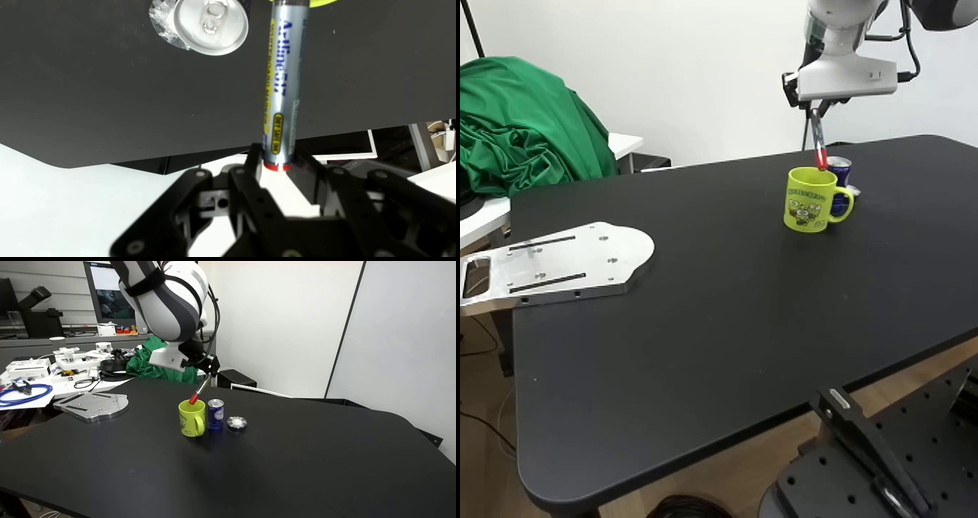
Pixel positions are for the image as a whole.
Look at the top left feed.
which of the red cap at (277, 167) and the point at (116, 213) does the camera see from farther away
The point at (116, 213) is the farther one.
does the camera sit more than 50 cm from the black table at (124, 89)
no
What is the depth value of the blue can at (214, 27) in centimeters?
Approximately 18.4 cm.
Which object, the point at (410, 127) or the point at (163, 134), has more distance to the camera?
The point at (410, 127) is the more distant one.
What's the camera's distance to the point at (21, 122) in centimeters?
Maybe 55.8 cm.
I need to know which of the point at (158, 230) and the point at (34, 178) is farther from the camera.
Looks like the point at (34, 178).
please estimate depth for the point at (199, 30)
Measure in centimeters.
18.8 cm or so.
